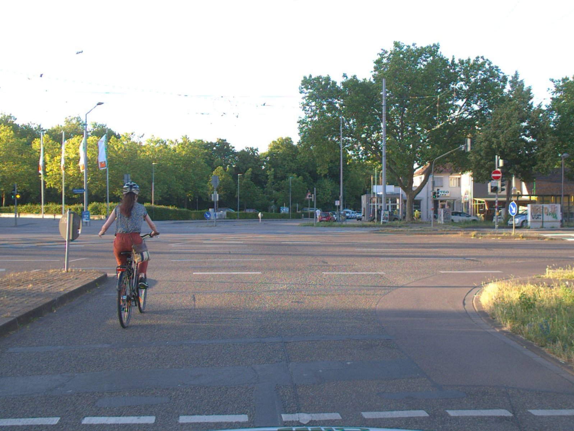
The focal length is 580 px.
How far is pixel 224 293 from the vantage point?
34.2 feet

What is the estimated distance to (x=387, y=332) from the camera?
24.1 ft

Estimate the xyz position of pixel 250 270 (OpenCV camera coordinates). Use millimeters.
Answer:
(-870, 1250, 13707)

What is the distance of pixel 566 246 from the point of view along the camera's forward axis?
20718mm

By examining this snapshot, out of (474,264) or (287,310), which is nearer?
(287,310)

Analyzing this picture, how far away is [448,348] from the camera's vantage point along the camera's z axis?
21.5 ft

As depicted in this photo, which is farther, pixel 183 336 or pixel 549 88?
pixel 549 88

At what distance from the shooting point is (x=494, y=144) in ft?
154

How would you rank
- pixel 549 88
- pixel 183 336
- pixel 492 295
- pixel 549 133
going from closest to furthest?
pixel 183 336
pixel 492 295
pixel 549 133
pixel 549 88

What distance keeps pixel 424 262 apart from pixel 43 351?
11476 millimetres

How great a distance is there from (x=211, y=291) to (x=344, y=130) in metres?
44.7

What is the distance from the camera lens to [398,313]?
861 centimetres

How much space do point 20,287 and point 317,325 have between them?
540cm

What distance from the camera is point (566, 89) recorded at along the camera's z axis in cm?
6151

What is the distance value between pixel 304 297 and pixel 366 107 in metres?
46.4

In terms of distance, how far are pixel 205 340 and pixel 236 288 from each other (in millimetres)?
4258

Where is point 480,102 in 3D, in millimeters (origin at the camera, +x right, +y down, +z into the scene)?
(18640, -10372, 55653)

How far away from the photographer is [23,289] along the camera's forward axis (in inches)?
373

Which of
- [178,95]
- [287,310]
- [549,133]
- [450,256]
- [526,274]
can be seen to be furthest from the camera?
[549,133]

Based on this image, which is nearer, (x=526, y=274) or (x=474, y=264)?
(x=526, y=274)

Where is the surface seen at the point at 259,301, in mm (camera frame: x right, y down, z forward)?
(-453, 1339, 9544)

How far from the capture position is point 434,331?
24.7 ft

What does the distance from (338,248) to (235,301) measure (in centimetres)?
1077
